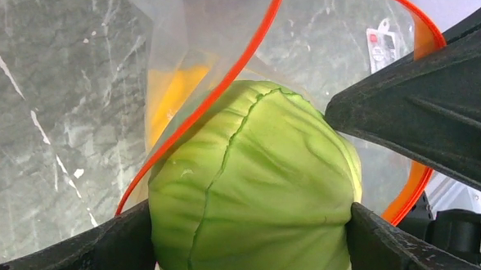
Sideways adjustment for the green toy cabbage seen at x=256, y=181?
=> right 0.002 metres
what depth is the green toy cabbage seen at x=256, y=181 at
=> 0.112 metres
